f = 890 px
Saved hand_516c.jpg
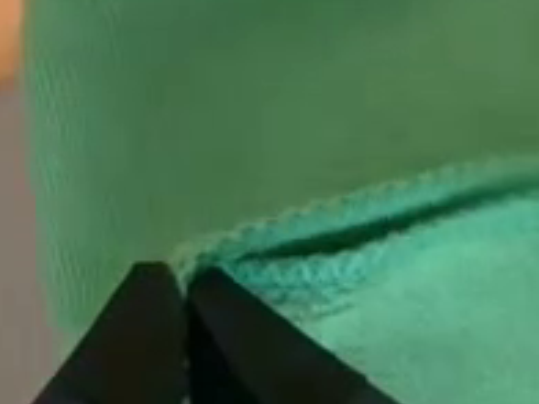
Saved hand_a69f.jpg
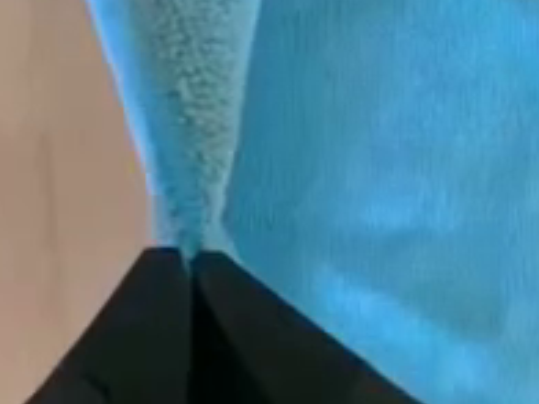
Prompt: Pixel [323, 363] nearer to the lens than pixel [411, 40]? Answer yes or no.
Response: Yes.

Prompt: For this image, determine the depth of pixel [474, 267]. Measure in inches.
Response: 11.9 inches.

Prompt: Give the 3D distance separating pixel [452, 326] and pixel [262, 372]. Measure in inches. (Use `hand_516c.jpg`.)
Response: 3.1 inches.

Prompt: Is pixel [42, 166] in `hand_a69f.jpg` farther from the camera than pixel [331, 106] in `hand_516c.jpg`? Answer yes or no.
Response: Yes.

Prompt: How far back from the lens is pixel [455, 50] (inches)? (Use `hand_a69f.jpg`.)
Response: 11.5 inches.

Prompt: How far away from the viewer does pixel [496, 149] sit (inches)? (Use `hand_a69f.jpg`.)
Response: 11.7 inches.

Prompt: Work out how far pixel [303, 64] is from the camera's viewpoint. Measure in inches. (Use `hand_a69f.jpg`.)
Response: 11.7 inches.

